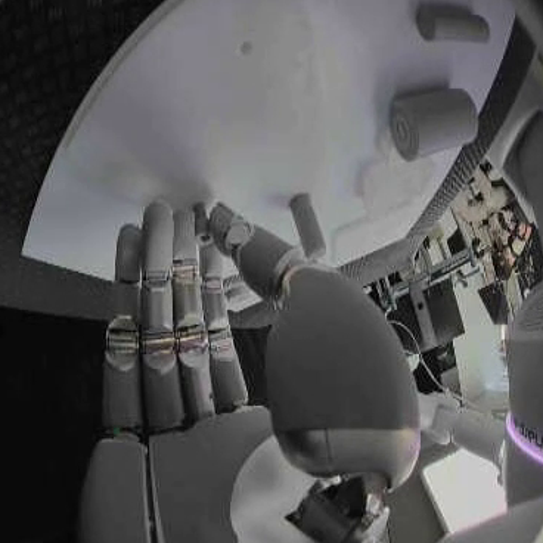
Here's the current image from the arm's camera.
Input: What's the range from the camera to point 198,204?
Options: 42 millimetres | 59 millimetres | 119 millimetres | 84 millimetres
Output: 119 millimetres
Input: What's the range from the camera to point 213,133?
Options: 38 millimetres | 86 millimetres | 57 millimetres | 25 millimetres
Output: 86 millimetres
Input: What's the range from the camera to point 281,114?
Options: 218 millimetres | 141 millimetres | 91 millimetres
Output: 91 millimetres
